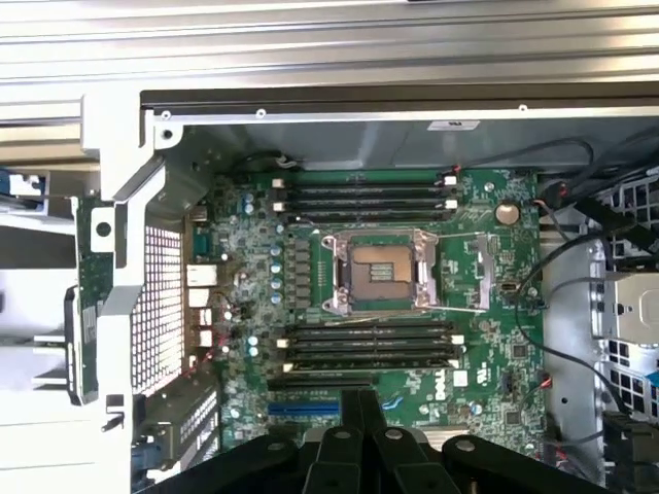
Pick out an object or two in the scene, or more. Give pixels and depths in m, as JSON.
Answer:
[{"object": "green motherboard", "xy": [484, 340], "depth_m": 0.354}]

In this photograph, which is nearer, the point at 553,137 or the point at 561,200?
the point at 553,137

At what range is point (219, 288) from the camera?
1.171 feet

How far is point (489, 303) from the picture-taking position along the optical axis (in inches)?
13.97

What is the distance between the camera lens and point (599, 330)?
36.4cm

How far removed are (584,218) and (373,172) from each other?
7.86 inches

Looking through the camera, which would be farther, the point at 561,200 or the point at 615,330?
the point at 561,200

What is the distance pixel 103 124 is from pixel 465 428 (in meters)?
0.354

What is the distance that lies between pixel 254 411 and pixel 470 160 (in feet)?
0.918

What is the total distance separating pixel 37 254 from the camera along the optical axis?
0.959 feet

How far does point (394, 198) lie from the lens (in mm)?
357

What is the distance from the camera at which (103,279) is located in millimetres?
310

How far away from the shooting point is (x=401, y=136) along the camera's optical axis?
10.23 inches

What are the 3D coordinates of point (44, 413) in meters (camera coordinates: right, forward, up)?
(-0.264, 0.373, -0.150)

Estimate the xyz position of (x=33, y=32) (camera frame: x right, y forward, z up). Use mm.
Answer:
(-283, 384, 210)

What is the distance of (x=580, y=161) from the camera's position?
0.308 metres

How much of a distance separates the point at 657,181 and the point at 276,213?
302 millimetres
